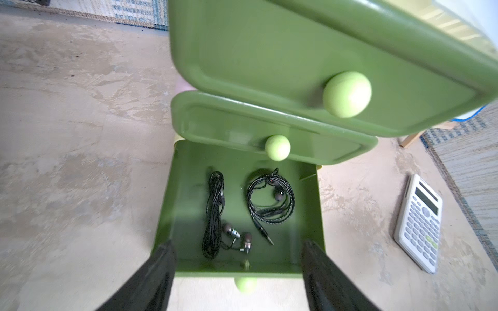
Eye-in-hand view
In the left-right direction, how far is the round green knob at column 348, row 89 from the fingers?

right by 5.5 centimeters

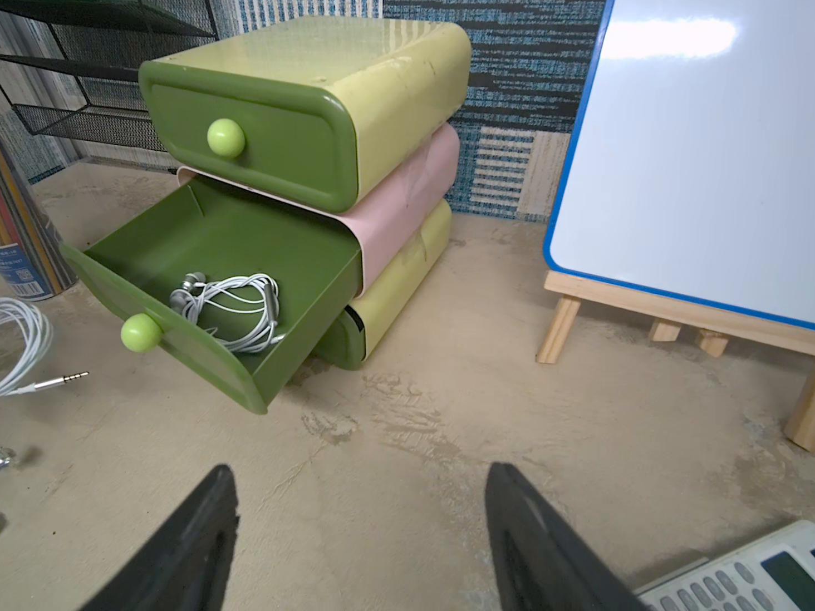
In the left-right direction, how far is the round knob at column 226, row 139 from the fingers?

left by 9.4 centimeters

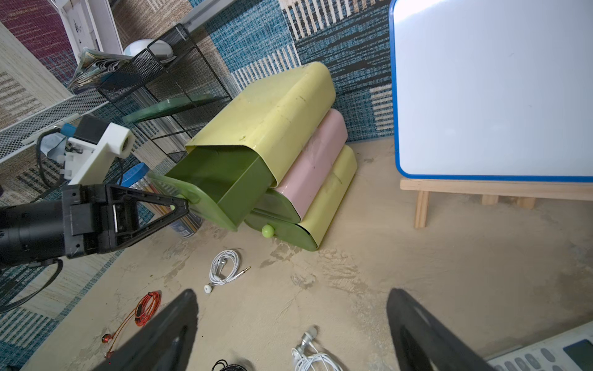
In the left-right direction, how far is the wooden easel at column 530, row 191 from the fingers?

right by 25.1 centimeters

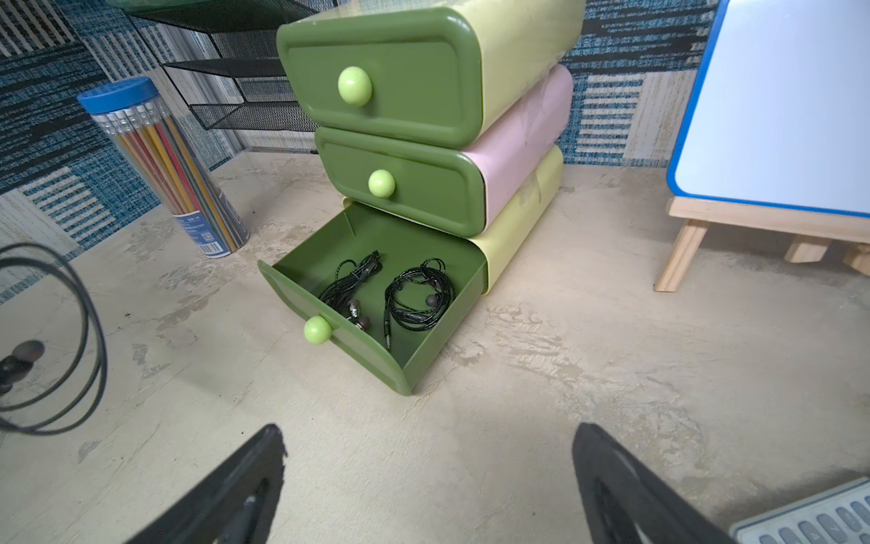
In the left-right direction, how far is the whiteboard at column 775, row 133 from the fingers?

right by 24.6 centimeters

